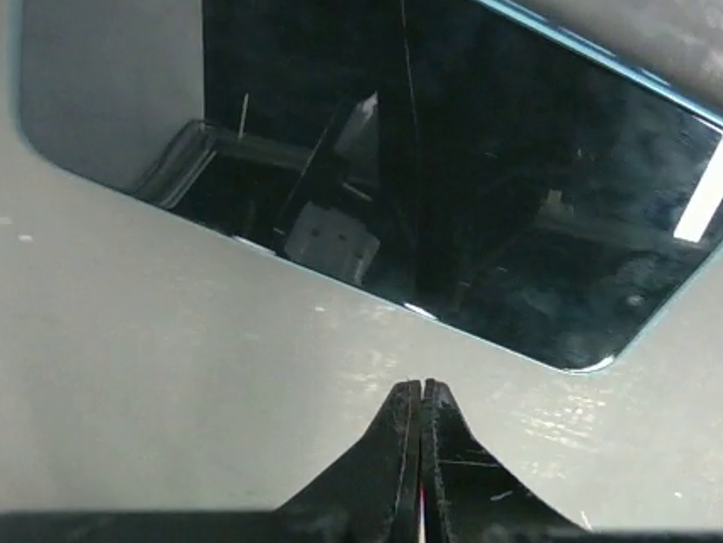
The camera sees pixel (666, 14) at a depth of twelve centimetres.
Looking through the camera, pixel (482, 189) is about fourteen centimetres away.
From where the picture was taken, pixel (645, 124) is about thirteen centimetres away.
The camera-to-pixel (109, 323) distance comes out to nineteen centimetres.
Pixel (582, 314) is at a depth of sixteen centimetres.
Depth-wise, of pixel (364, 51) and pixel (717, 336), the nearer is pixel (364, 51).
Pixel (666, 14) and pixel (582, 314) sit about seven centimetres from each other.
